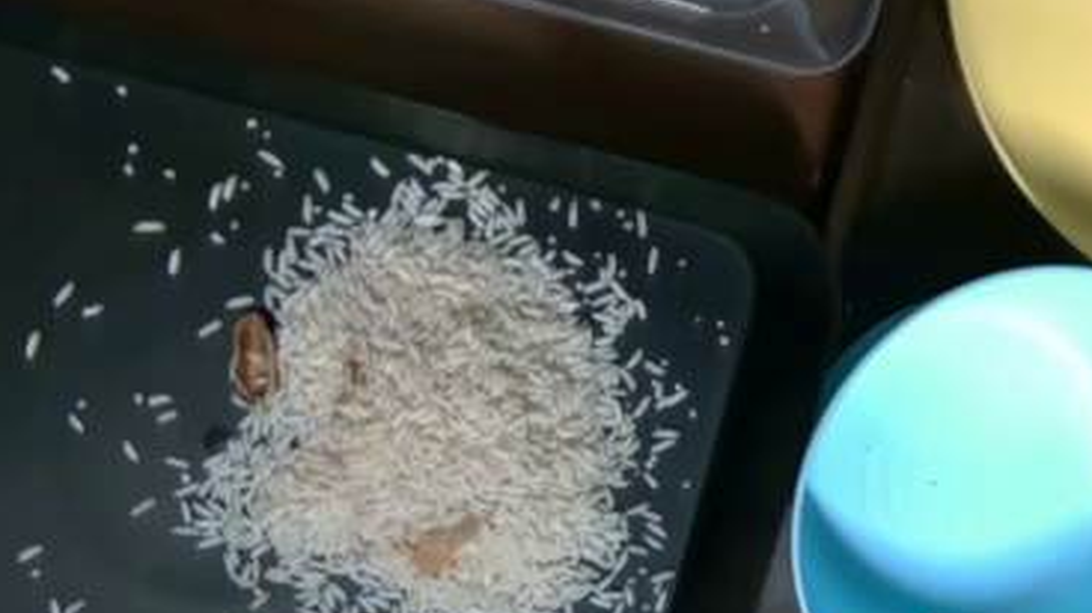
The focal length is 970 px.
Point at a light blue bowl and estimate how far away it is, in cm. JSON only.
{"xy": [1039, 477], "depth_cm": 27.1}
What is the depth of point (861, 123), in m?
0.255
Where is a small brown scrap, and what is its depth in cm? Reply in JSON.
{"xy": [257, 364], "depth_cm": 24.0}
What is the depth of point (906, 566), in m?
0.270
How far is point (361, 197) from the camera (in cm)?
24.0
